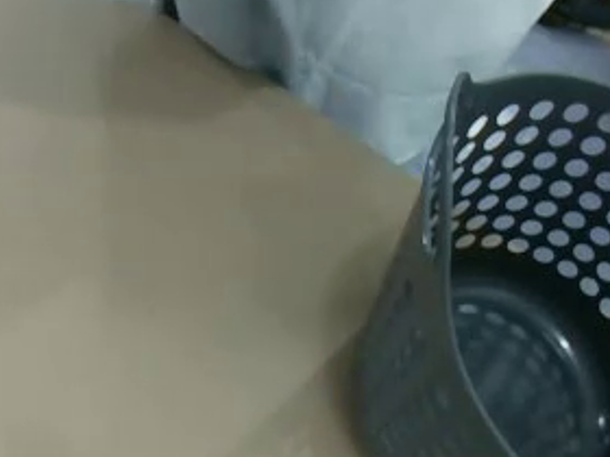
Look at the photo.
The depth of the surface at (382, 362) is 39.7 cm.
The depth of the surface at (526, 340) is 54.0 cm.
The depth of the surface at (99, 216) is 51.7 cm.
The depth of the surface at (166, 412) is 46.5 cm.
The depth of the surface at (567, 231) is 49.5 cm.
The depth of the surface at (580, 257) is 50.5 cm.
The surface at (382, 362) lies at a distance from the surface at (110, 223) of about 22.0 cm.
In this image, the depth of the surface at (110, 223) is roughly 51.6 cm.
